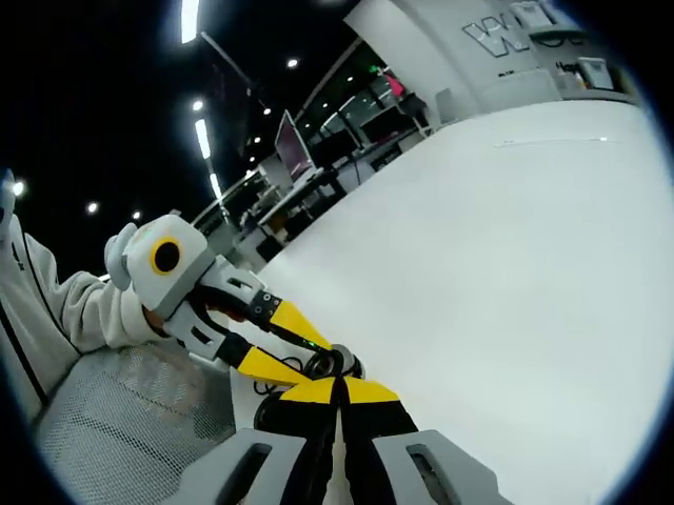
Operator: From the camera, how far is the surface at (444,290) in centimeters?
Robot: I'd estimate 15.1cm.
Operator: Between the surface at (294,381) and the surface at (520,331), which is at greater depth?
Robot: It would be the surface at (294,381).
Operator: How far do you reckon the surface at (405,284) is from the surface at (294,381) in centimeters?
Robot: Somewhere around 11.9cm.
Operator: distance from the surface at (520,331) to the surface at (467,150) in centimeters?
Robot: Best guess: 43.6cm.
Operator: Distance from camera to the surface at (467,150): does it exceed 20cm? (Y/N)
Robot: Y
Operator: Give the depth of the surface at (242,405) relative to the camera. Report lengths in centimeters.
Robot: That's 18.0cm.
Operator: The surface at (405,284) — depth in centimeters?
Robot: Looks like 18.6cm.
Operator: Depth reading at the surface at (302,161) in centimeters?
Robot: Around 68.6cm.
